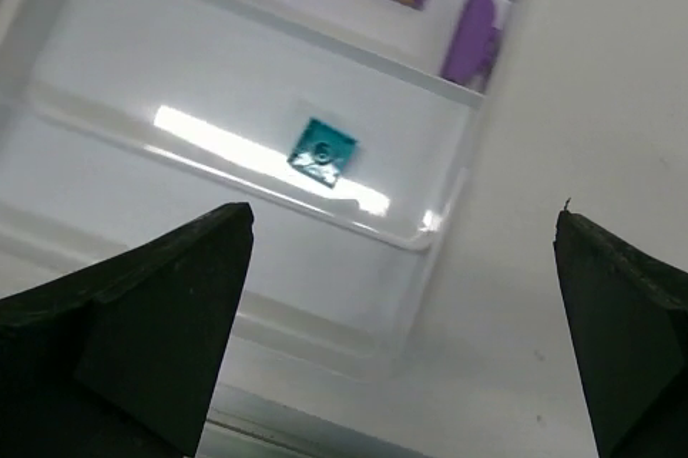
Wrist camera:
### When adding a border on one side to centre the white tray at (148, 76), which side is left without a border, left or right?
Right

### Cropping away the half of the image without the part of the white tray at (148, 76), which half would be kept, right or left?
Left

